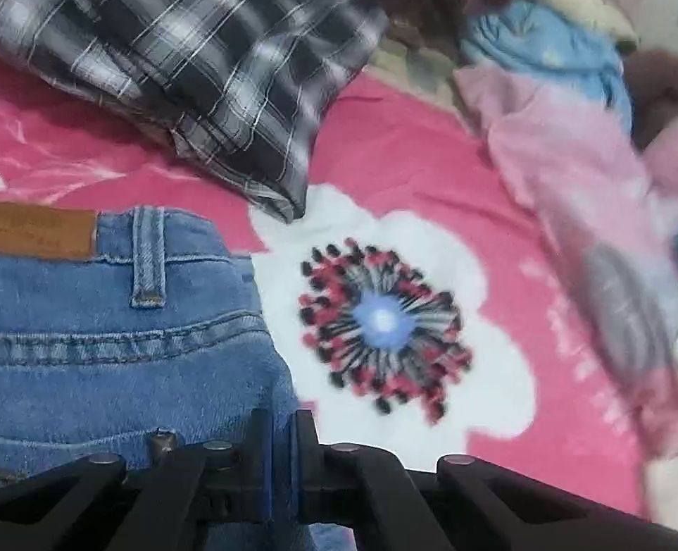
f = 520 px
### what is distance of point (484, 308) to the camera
385 millimeters

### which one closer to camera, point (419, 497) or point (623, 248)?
point (419, 497)

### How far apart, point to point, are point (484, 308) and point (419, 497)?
321 millimeters

